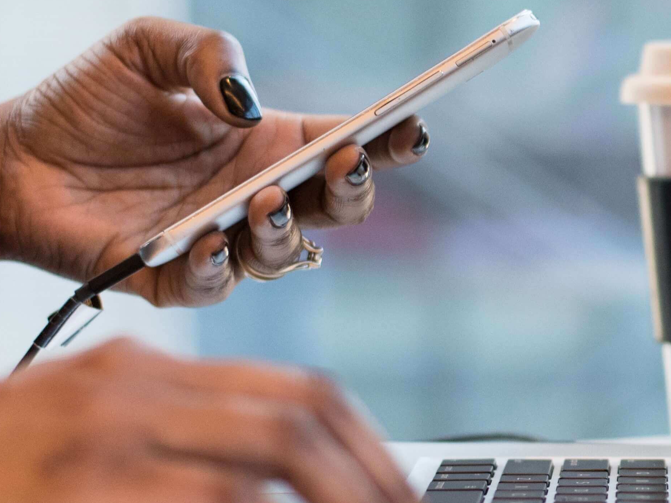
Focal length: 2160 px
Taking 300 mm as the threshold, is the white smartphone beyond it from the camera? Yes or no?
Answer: Yes.
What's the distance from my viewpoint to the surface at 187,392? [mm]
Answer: 466 mm.
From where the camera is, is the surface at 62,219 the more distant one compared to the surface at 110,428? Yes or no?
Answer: Yes.
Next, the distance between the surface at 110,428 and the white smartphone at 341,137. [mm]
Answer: 201 mm.
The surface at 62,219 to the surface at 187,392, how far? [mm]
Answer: 314 mm.
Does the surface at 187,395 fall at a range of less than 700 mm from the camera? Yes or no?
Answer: Yes.
